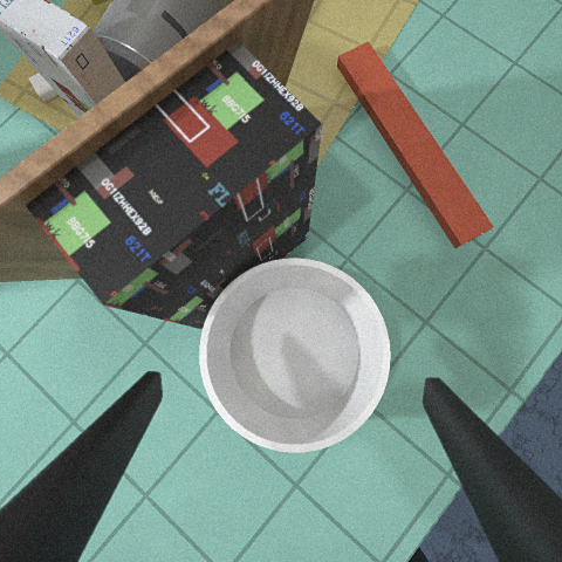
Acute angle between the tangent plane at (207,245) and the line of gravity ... 0°
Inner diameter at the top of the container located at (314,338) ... 7.5 centimetres
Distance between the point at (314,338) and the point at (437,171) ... 12.1 centimetres
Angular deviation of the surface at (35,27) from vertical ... 90°
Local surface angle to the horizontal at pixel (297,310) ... 0°
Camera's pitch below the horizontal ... 79°
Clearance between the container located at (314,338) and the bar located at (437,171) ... 7.2 centimetres
